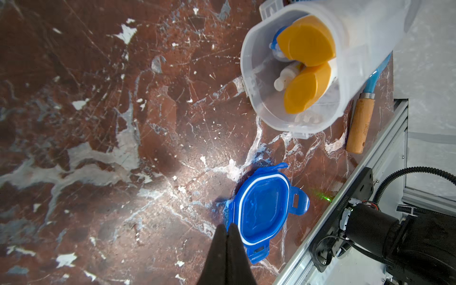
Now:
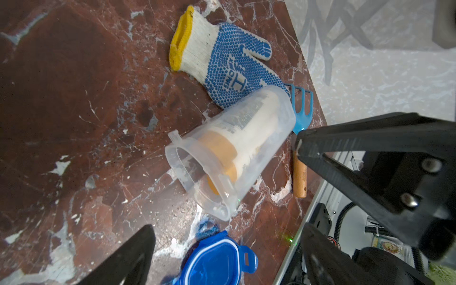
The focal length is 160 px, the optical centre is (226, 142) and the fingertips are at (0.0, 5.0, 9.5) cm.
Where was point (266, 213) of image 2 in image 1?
[317, 161]
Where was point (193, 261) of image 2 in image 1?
[248, 187]
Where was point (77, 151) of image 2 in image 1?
[144, 18]
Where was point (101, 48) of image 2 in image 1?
out of view
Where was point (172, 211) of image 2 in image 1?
[233, 128]
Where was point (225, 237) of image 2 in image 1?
[279, 172]
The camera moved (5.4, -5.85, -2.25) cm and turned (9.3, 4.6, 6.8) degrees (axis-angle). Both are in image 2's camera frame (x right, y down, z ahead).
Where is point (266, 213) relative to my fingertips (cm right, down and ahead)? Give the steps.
Match in image 1: (317, 161)
Lens distortion: small
Corrected for the turn = (317, 161) rotated by (-9.3, -4.6, -6.8) degrees = (306, 176)
Disparity in x = 306 - 266 = 40 px
Pixels from centre = 306 - 226 = 80 px
Depth = (focal length * move right - pixels from centre * move ahead) / disparity = (160 * 5.4 - 80 * (-2.25)) / 40 = (864 - (-180)) / 40 = 1044 / 40 = 26.1 cm
Right of the camera ≈ 6.5 cm
Down from the camera ≈ 10.9 cm
Offset = (right, down, depth) - fingertips = (6.5, 10.9, 26.1) - (0.0, 5.0, 9.5) = (6.5, 5.9, 16.6) cm
Would the fingertips close on that exact spot? no
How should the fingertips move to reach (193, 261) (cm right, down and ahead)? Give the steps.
Match in image 1: (248, 187)
Lens distortion: small
Corrected for the turn = (248, 187) rotated by (-9.3, -4.6, -6.8) degrees = (243, 214)
Disparity in x = 243 - 193 = 50 px
Pixels from centre = 243 - 226 = 17 px
Depth = (focal length * move right - pixels from centre * move ahead) / disparity = (160 * 5.4 - 17 * (-2.25)) / 50 = (864 - (-38.25)) / 50 = 902.25 / 50 = 18.0 cm
Right of the camera ≈ -3.7 cm
Down from the camera ≈ 12.6 cm
Offset = (right, down, depth) - fingertips = (-3.7, 12.6, 18.0) - (0.0, 5.0, 9.5) = (-3.7, 7.6, 8.5) cm
Would the fingertips close on that exact spot? no
